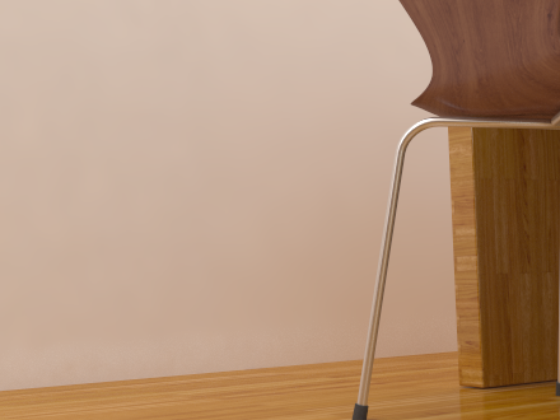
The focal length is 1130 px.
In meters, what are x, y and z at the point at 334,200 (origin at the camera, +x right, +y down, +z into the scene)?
(0.11, -0.02, 2.32)

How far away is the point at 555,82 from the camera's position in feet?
4.04

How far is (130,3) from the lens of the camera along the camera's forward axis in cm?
207

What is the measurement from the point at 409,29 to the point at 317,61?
263 millimetres

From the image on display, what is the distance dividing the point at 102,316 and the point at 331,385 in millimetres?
437

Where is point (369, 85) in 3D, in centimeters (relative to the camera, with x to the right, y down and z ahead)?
(18, -26, 239)

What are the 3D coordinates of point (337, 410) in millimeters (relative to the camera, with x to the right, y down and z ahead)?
(75, 264, 1499)

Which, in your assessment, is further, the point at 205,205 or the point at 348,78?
the point at 348,78

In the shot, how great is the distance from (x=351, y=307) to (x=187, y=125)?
1.71 feet

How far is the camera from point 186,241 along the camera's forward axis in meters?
2.10

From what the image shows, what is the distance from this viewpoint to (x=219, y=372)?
2.12m

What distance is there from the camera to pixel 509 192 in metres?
1.77

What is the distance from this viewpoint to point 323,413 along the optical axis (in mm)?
1476

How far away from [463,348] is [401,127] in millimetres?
794

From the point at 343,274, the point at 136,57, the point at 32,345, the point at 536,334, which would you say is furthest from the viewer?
the point at 343,274

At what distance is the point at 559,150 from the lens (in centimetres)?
184

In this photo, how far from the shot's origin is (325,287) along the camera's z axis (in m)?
2.29

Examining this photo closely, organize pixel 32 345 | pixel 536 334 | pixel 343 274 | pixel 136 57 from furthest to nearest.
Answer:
pixel 343 274
pixel 136 57
pixel 32 345
pixel 536 334

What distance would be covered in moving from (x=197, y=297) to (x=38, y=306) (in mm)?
326

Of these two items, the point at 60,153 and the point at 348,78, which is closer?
the point at 60,153

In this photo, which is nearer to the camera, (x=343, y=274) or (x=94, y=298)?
(x=94, y=298)

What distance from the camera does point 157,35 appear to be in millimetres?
2098

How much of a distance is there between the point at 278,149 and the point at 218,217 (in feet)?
0.65
